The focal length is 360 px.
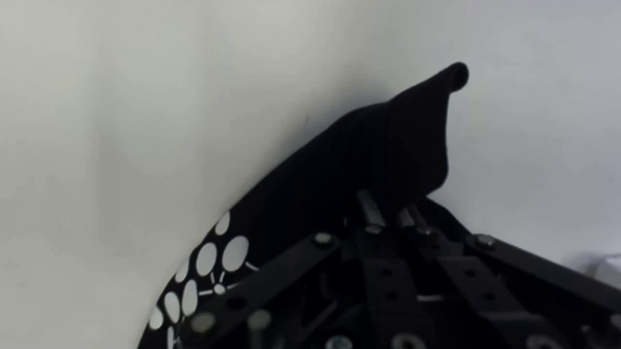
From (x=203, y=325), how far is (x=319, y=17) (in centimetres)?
17.3

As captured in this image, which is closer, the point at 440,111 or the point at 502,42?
the point at 440,111

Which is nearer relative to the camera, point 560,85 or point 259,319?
point 259,319

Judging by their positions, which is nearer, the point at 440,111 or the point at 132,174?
the point at 440,111

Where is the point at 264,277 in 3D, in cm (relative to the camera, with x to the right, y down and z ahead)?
(-1.3, 2.9, 10.1)

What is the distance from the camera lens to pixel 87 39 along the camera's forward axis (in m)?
0.209

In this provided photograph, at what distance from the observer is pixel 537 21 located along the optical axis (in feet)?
0.639

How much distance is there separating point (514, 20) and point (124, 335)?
323 millimetres

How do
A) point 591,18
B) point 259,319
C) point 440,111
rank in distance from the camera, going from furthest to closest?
1. point 591,18
2. point 440,111
3. point 259,319

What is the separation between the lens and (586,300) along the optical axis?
9.6 cm

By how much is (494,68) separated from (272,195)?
146 mm

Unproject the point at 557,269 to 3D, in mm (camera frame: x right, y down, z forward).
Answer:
(75, 29, 108)

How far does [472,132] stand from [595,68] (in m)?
0.073

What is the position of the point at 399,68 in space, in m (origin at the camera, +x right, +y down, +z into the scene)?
(0.051, -0.061, 0.204)

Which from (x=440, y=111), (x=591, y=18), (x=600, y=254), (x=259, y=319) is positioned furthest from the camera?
(x=600, y=254)

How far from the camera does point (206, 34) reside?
205 mm

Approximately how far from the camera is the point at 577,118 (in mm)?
206

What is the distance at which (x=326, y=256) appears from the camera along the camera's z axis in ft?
0.366

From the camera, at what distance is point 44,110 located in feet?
0.724

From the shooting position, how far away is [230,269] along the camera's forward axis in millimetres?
219

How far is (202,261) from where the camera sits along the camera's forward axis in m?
0.229

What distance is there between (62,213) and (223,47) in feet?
0.508

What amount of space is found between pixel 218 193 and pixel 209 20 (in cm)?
10.3
